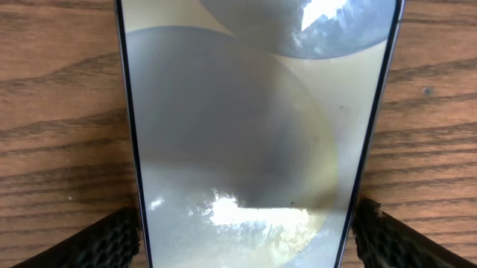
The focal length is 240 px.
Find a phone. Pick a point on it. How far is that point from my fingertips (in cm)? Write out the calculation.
Where the fingertips would meet: at (236, 220), depth ≈ 9.5 cm
Phone: at (256, 74), depth ≈ 7.3 cm
Forward = object depth − fingertip depth = 7.3 − 9.5 = -2.2 cm
Right of the fingertips ≈ 0.6 cm
Down from the fingertips ≈ -5.2 cm
Total distance = √(forward² + right² + down²) = √((-2.2)² + 0.6² + (-5.2)²) = 5.7 cm
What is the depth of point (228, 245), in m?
0.095
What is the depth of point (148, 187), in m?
0.088
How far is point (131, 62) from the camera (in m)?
0.074
